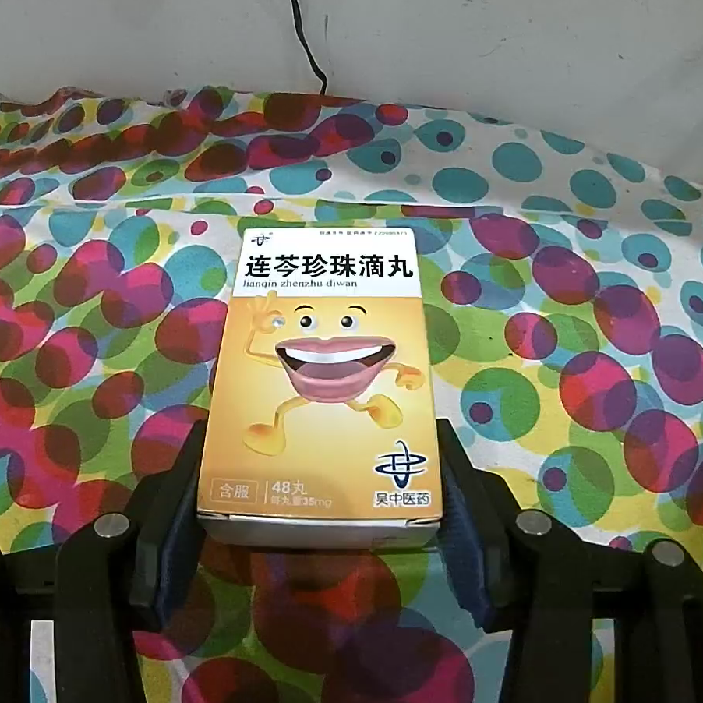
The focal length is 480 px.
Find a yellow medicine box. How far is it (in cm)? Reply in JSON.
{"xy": [322, 380], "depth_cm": 10.7}
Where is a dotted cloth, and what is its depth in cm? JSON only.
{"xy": [9, 326], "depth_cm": 16.1}
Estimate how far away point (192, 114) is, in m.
0.236
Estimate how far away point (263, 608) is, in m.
0.101
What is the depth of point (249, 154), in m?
0.216
